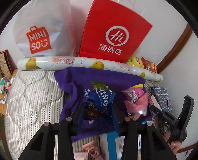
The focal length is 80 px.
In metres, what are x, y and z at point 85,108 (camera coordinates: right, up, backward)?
(-0.019, -0.034, -0.110)

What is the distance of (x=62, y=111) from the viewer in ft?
0.521

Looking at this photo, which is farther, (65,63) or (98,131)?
(65,63)

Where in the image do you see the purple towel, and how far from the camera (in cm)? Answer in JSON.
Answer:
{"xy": [106, 78], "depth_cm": 28.8}

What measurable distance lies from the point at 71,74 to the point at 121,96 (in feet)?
0.649

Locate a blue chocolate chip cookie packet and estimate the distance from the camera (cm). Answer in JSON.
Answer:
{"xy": [99, 102], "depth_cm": 10.9}

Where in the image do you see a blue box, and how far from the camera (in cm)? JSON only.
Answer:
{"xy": [115, 145], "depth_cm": 13.2}

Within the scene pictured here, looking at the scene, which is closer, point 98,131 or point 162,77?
point 98,131

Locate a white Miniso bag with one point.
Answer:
(40, 29)

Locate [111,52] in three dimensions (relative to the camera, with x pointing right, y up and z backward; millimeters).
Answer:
(57, 134, -283)

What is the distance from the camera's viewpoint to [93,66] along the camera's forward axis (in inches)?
10.10

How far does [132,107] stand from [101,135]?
11.9 cm

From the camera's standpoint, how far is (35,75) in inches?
8.33

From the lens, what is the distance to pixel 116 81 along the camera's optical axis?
0.303 metres

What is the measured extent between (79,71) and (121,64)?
0.538 ft

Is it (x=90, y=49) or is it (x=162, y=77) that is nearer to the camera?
(x=90, y=49)

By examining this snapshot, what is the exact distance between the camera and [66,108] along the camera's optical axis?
16.9 centimetres

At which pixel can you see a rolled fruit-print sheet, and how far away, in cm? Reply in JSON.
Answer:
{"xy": [86, 62], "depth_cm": 24.5}

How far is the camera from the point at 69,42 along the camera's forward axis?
0.224m

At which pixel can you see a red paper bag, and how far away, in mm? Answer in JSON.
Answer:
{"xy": [113, 32], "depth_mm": 202}

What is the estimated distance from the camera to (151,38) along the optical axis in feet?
1.031

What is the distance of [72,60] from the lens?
9.01 inches

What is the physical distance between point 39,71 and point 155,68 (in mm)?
713
